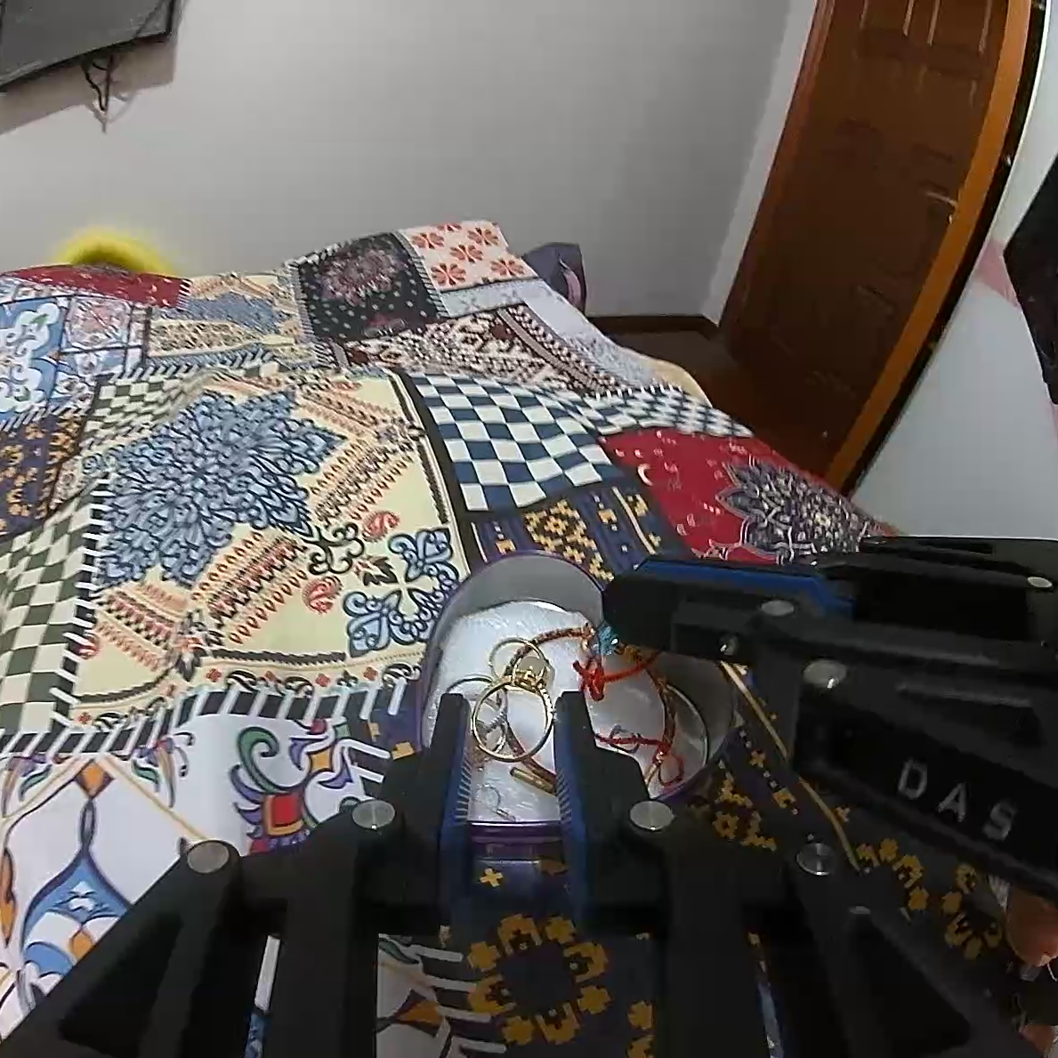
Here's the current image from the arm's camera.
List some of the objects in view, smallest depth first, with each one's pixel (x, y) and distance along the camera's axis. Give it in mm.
red string bracelet: [594, 680]; 168 mm
purple plastic container: [553, 580]; 189 mm

